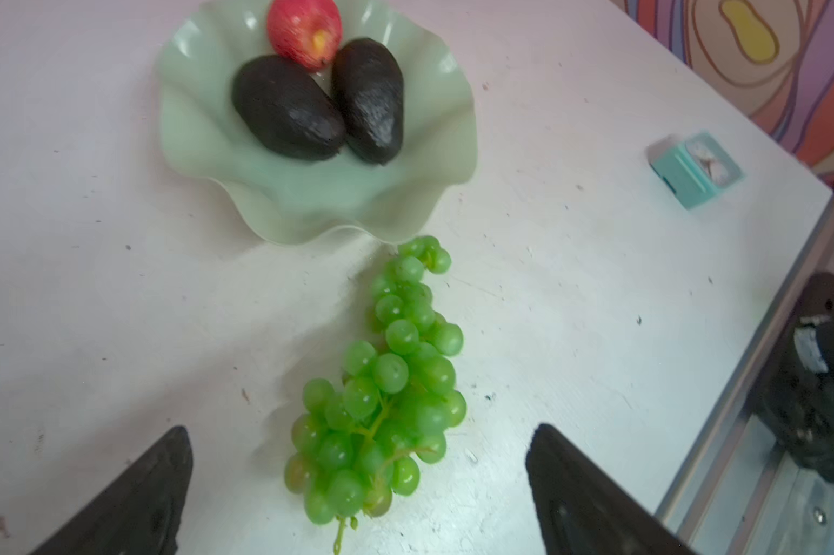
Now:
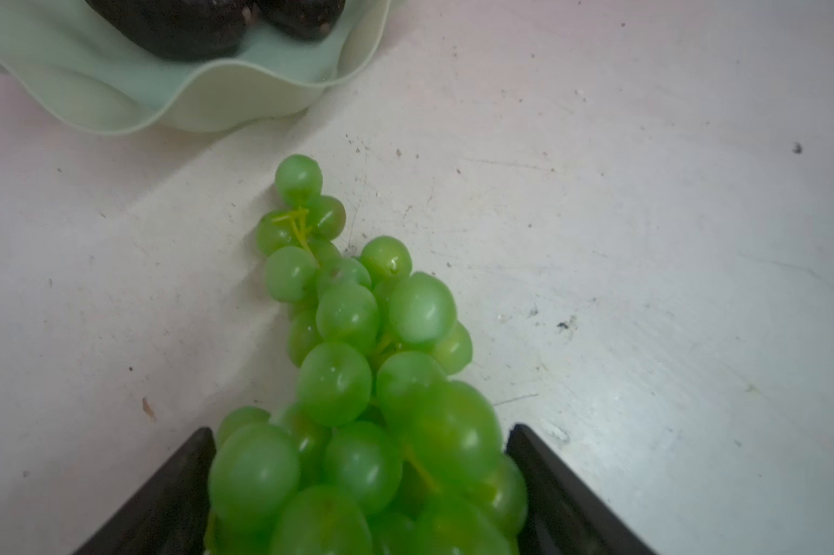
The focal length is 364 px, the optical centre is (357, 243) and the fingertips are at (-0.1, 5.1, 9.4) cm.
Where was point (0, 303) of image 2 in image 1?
[150, 304]
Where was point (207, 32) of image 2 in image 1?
[312, 153]
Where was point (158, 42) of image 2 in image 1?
[276, 147]
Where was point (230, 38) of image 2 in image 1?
[324, 157]
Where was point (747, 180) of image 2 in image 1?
[607, 333]
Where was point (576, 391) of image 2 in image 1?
[487, 436]
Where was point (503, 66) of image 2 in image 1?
[488, 217]
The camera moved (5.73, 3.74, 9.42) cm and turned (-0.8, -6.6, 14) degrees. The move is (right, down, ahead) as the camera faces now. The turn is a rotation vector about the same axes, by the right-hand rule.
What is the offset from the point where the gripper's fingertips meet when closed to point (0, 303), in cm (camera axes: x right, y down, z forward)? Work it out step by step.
In image 1: (150, 304)
Lens distortion: small
Without the rotation = (150, 304) rotated by (0.8, 6.6, -14) degrees = (221, 336)
Disparity in x = 221 − 0 = 221 px
Pixels from centre = 221 − 357 = -136 px
Depth = (focal length × move right − pixels from centre × move ahead) ÷ disparity = (364 × 5.73 − (-136) × 9.42) ÷ 221 = (2085.72 − (-1281.12)) ÷ 221 = 3366.84 ÷ 221 = 15.2 cm
Right of the camera = (x − centre x) × depth ÷ focal length = (0 − 357) × 15.2 ÷ 364 = -14.9 cm
Down from the camera = (y − centre y) × depth ÷ focal length = (303 − 243) × 15.2 ÷ 364 = 2.5 cm
From the fingertips = (right, down, depth) − fingertips = (-14.9, 2.5, 15.2) − (-0.1, 5.1, 9.4) = (-14.8, -2.6, 5.8) cm
Between the fingers? no
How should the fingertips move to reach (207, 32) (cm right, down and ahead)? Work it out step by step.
In image 1: (312, 153)
Lens distortion: small
Without the rotation = (312, 153) rotated by (0.8, 6.6, -14) degrees = (333, 157)
Disparity in x = 333 − 207 = 126 px
Pixels from centre = 333 − 357 = -24 px
Depth = (focal length × move right − pixels from centre × move ahead) ÷ disparity = (364 × 5.73 − (-24) × 9.42) ÷ 126 = (2085.72 − (-226.08)) ÷ 126 = 2311.8 ÷ 126 = 18.3 cm
Right of the camera ≈ -7.6 cm
Down from the camera ≈ -9.9 cm
From the fingertips = (right, down, depth) − fingertips = (-7.6, -9.9, 18.3) − (-0.1, 5.1, 9.4) = (-7.5, -15.0, 8.9) cm
Between the fingers? no
